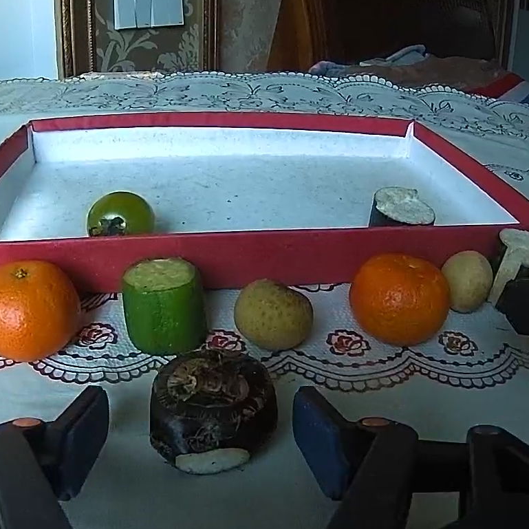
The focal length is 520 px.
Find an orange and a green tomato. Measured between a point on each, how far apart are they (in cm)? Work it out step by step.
Orange: pixel (399, 295), depth ~ 19.5 cm
Green tomato: pixel (120, 211), depth ~ 24.4 cm
Gap in the image plane ~ 12.3 cm
Depth gap = 24.4 - 19.5 = 4.9 cm
Distance = sqrt(gap in the image plane**2 + depth gap**2) = sqrt(12.3**2 + 4.9**2) = 13.2 cm
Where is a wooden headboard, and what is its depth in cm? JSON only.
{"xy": [353, 3], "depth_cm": 130.7}
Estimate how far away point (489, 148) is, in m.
0.46
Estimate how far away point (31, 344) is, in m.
0.18
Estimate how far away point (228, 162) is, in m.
0.38
